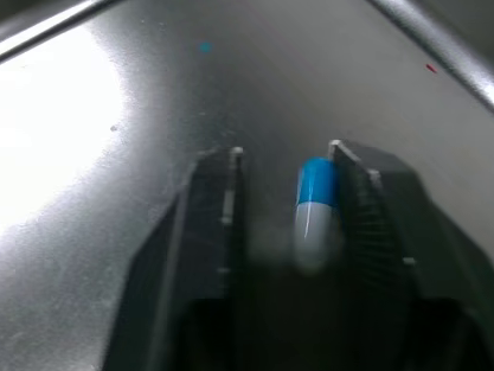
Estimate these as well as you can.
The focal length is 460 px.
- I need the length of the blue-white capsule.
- I'd put the blue-white capsule at 1.0 inches.
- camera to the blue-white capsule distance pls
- I'd say 3.8 inches.
